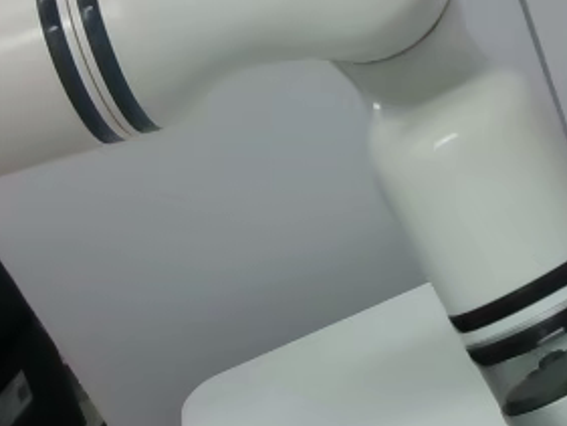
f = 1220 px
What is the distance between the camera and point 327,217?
Point 327,217 lies at roughly 85.7 cm from the camera.
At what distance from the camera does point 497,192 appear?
The z-distance from the camera to point 497,192 is 35.1 cm.
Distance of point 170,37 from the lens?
Point 170,37 lies at roughly 36.1 cm from the camera.
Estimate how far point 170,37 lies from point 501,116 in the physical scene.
The distance separating point 501,116 and point 170,37 is roughly 9.9 cm.
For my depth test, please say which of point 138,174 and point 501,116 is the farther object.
Between point 138,174 and point 501,116, the object deeper in the scene is point 138,174.
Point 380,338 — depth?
In camera coordinates, point 380,338 has a depth of 77.9 cm.
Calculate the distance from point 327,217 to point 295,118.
Point 327,217 and point 295,118 are 7.9 cm apart.
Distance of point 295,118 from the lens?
The depth of point 295,118 is 82.1 cm.
